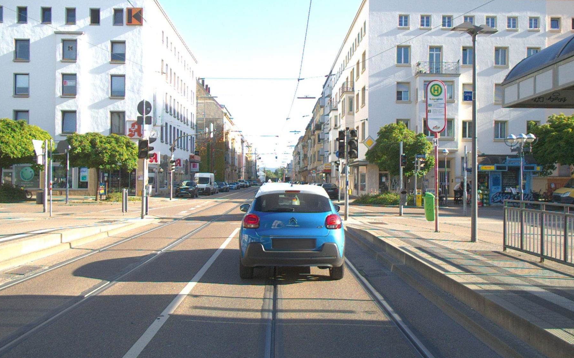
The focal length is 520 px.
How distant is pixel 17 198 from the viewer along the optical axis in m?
38.3

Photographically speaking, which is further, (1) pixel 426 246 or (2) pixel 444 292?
(1) pixel 426 246

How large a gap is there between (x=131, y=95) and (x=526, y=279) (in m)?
44.2

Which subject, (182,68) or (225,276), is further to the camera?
(182,68)

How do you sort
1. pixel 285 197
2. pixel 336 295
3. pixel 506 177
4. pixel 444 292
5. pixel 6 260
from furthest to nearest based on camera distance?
pixel 506 177 > pixel 6 260 > pixel 285 197 > pixel 336 295 > pixel 444 292

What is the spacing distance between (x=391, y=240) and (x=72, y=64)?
1683 inches

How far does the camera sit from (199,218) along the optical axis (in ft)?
69.7

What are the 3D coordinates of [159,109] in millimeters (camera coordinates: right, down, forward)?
(-12138, -6363, 49395)

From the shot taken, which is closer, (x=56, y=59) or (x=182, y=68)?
(x=56, y=59)

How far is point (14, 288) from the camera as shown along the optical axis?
7570 millimetres

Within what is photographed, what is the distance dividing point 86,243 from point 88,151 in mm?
25587

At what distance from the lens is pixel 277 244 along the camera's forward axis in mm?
7631

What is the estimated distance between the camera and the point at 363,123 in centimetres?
5028

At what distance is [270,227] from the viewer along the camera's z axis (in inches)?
306

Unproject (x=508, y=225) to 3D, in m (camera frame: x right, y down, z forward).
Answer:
(4.20, 0.85, 9.73)

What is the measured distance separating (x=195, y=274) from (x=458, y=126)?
139ft

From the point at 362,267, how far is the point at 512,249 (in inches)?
116

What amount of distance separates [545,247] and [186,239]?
884 cm

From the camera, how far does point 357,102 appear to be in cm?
5397

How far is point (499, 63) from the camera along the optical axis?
47330mm

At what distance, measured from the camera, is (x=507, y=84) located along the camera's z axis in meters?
6.77

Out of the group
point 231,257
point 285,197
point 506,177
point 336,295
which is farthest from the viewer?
point 506,177

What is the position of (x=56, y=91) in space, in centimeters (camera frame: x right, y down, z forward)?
(-2045, -741, 4614)
